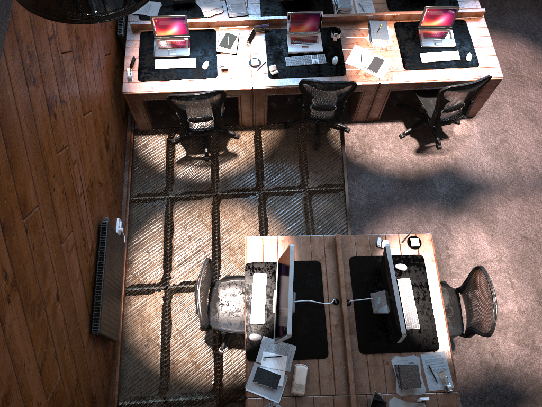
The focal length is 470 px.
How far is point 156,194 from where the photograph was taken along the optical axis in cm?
528

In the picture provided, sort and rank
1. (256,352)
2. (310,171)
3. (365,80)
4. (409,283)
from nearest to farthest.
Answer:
(256,352), (409,283), (365,80), (310,171)

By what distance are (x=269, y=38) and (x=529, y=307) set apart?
399cm

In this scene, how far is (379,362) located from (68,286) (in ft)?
8.37

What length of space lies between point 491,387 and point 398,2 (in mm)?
4294

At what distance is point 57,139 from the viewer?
346 centimetres

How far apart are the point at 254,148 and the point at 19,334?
133 inches

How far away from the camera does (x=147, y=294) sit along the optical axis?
4832 mm

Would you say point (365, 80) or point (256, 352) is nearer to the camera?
point (256, 352)

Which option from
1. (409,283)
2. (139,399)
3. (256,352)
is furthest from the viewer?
(139,399)

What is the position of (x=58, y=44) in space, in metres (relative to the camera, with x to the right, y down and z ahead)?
(-1.61, -1.20, 3.55)

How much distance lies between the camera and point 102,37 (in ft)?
15.5

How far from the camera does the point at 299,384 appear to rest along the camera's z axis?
3731 mm

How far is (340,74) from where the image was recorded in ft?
16.7

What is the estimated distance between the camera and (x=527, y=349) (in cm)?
468

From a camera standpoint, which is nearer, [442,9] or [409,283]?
[409,283]

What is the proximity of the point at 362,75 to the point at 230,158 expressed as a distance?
174 cm

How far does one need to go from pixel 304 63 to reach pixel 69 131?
259 cm

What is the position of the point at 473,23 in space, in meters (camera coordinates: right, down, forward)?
(2.35, -2.08, 5.42)

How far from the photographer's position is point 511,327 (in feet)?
15.7

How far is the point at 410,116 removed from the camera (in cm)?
576

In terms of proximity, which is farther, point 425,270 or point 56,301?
point 425,270

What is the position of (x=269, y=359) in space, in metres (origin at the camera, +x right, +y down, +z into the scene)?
(-0.01, 1.29, 3.88)
